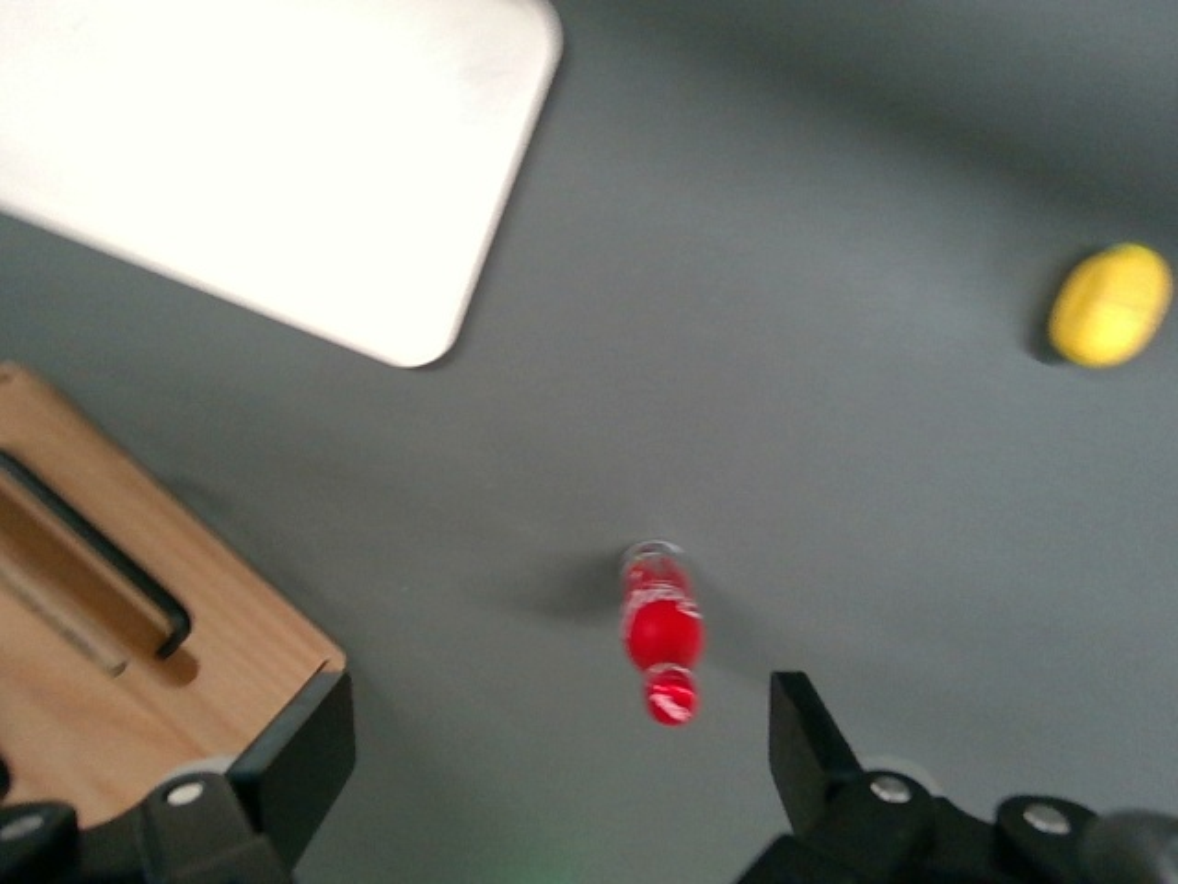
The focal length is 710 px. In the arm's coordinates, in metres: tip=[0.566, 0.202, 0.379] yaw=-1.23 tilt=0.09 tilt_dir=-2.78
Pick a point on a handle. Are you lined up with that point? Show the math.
Handle: pixel (103, 547)
Where the gripper would land: (586, 401)
Gap right in the image ~ -0.302 m
Gap up in the image ~ -0.069 m
Image right, in the arm's axes = (cos(yaw), sin(yaw)) = (cos(-1.23), sin(-1.23)) = (0.334, -0.942)
Image up, in the arm's axes = (-sin(yaw), cos(yaw)) = (0.942, 0.334)
Move = gap right * image right + gap up * image up = -0.302 * (0.334, -0.942) + (-0.069) * (0.942, 0.334) = (-0.166, 0.261) m
Target = tip + move = (0.566, 0.202) + (-0.166, 0.261) = (0.400, 0.463) m
Distance to move = sqrt((-0.166)**2 + 0.261**2) = 0.309 m
Lined up (within 0.02 m)? 0.309 >= 0.02, so no
